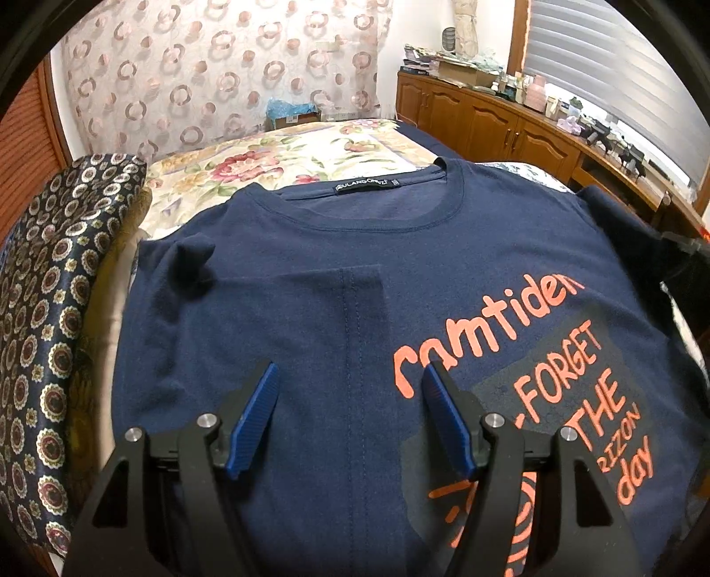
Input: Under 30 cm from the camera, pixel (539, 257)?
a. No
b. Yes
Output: b.
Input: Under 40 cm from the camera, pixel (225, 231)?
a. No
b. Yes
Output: b.
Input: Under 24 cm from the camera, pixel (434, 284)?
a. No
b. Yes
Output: b.
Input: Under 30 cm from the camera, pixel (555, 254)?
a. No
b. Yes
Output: b.
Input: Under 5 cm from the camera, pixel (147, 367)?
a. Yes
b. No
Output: b.
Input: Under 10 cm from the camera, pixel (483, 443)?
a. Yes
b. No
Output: a.
